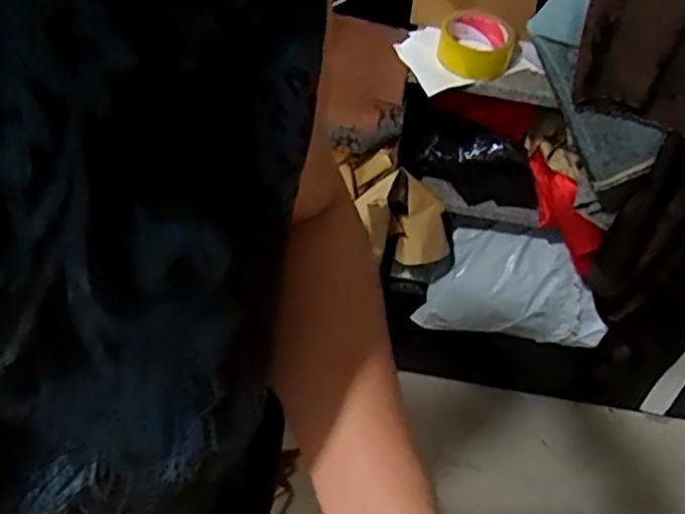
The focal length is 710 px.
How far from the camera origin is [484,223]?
1186 mm

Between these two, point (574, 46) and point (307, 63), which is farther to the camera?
point (574, 46)

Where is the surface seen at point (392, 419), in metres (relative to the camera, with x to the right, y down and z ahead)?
(0.026, 0.084, 0.373)

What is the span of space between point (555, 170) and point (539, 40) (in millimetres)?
242

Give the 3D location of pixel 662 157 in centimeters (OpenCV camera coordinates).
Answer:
(42.1, -13.0, 91.6)

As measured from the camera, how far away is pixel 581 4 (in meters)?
0.856

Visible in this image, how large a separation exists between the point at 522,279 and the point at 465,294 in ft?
0.362

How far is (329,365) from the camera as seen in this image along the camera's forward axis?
1.288 feet

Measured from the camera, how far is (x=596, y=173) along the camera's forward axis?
37.93 inches

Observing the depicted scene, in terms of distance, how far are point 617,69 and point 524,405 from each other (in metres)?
0.872

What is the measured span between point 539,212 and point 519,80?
0.252 m

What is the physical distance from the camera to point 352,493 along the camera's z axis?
1.217 ft

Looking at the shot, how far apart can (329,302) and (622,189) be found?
729 millimetres

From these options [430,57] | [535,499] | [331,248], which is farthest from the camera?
[535,499]

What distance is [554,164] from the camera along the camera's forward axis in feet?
3.553

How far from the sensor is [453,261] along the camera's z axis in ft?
4.010

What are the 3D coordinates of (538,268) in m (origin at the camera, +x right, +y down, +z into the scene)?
(0.332, 0.019, 1.194)

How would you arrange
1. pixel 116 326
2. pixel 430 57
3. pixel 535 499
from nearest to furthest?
pixel 116 326
pixel 430 57
pixel 535 499

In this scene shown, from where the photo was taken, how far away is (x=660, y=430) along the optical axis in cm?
159.2

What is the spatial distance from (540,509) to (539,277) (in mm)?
540

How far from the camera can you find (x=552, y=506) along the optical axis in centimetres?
143.5

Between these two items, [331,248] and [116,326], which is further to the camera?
[331,248]
